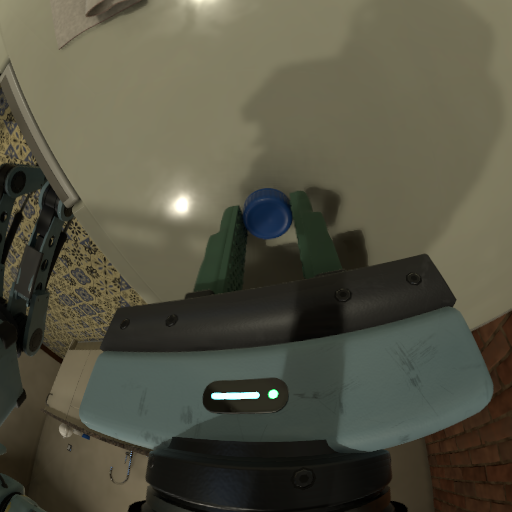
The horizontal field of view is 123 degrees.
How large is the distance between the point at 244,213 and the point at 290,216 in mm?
28

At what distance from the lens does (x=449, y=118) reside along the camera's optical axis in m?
0.109

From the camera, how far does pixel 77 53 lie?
85 millimetres

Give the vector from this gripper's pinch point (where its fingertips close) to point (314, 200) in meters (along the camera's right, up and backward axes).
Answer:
(0.034, 0.011, -0.011)

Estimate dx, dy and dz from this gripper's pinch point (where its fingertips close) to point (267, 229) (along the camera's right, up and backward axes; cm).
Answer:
(0.0, -1.2, 0.3)

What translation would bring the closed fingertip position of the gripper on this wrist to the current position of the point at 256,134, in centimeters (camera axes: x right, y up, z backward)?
(-0.7, 4.6, 1.7)

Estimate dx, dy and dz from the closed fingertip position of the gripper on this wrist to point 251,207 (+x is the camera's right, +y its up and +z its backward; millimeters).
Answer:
(-10, 0, 13)

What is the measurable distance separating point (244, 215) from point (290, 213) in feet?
0.090

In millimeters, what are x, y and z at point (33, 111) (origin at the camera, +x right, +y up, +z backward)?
(-178, 116, -104)

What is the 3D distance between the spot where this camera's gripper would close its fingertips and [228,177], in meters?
0.035

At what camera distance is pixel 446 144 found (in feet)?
0.400

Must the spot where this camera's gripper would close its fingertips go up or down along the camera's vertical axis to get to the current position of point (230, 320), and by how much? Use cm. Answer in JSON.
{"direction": "down", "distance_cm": 4.6}

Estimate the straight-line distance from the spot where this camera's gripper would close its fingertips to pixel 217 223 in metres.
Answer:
0.044

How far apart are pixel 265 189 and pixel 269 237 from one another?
1.20 inches

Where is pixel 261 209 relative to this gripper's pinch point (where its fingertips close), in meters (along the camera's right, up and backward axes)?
(-0.004, -0.001, 0.012)

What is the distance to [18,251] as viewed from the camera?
116.3 centimetres

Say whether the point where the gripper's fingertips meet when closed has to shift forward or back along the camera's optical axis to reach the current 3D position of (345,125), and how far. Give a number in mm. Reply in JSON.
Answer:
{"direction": "back", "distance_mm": 25}

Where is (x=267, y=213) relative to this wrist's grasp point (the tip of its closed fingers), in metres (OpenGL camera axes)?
(-0.001, -0.003, 0.010)

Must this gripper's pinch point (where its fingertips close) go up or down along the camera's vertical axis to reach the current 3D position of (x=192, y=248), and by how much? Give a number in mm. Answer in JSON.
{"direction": "down", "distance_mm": 22}

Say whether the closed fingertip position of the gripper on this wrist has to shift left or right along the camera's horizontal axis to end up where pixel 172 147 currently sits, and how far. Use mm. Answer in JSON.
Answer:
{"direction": "left", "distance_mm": 62}
